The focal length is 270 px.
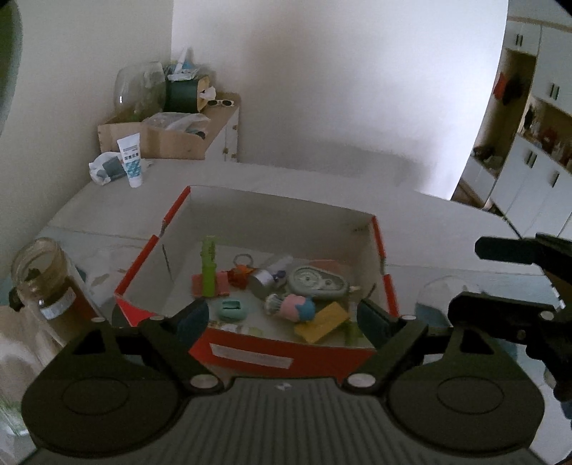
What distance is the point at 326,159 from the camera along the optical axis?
4.292 ft

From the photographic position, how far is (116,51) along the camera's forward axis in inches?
21.88

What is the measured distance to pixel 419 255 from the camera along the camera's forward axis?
1.599 feet

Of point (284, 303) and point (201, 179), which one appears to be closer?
point (284, 303)

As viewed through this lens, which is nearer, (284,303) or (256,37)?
(284,303)

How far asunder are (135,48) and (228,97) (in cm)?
49.8

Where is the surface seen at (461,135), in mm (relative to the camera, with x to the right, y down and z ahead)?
(967, -565, 1149)

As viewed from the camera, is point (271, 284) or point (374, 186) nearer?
point (271, 284)

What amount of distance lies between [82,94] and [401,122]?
1.315 m

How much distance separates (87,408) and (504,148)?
3479mm

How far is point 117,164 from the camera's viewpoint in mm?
547

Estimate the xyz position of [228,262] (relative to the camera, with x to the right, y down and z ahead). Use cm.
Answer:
(-8.7, 3.7, 41.0)

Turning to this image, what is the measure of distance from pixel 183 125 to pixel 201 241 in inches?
16.25

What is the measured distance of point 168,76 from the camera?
2.449 ft

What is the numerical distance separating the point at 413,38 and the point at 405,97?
1.027ft

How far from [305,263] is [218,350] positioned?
0.218 meters

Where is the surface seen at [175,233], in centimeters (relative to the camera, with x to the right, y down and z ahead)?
(-14.7, -0.7, 34.4)

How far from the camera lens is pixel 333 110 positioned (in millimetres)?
1139

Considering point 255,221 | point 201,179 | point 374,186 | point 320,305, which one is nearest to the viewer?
point 320,305

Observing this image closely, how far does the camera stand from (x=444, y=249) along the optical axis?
510 mm

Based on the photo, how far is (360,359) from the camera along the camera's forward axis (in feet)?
0.744

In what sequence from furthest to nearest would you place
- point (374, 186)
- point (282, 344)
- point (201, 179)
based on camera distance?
point (374, 186)
point (201, 179)
point (282, 344)

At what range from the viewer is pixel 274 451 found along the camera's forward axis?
3.6cm
